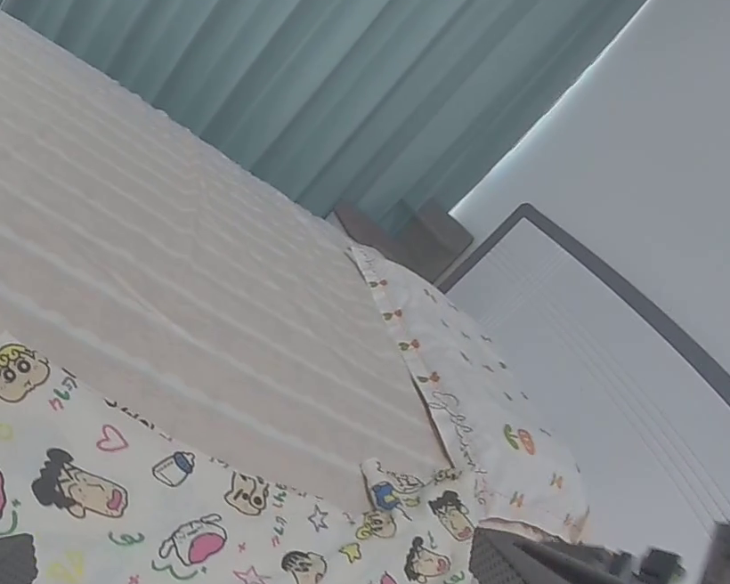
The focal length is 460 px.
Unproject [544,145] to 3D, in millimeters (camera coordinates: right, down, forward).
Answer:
(643, -508, 1596)

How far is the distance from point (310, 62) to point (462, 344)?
96.6 centimetres

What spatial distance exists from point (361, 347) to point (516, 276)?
0.733 m

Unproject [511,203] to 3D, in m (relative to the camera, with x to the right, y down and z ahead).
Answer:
(0.499, -0.296, 1.567)

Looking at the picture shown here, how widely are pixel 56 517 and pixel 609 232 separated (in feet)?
4.485

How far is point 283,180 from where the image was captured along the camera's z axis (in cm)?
155.8

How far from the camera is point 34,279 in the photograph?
1.082 feet

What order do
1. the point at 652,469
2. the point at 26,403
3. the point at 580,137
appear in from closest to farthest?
the point at 26,403, the point at 652,469, the point at 580,137

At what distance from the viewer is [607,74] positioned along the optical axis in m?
1.526

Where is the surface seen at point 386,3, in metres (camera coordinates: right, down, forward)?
(0.103, -0.893, 1.327)

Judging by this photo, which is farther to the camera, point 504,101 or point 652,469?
point 504,101

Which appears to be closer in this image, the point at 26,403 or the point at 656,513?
the point at 26,403

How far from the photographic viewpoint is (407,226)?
69.16 inches

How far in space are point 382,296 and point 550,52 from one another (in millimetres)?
1209

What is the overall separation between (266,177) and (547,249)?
0.916 metres

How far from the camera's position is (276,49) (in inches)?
51.50

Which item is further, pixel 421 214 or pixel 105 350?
pixel 421 214

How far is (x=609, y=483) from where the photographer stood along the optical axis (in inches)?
34.89

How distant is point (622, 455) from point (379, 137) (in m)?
1.207

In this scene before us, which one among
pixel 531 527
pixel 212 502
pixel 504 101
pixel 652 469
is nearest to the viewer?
pixel 212 502

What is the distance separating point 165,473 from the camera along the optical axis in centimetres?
29.8

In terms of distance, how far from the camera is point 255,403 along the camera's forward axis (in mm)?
451

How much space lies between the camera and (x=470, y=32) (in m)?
1.461
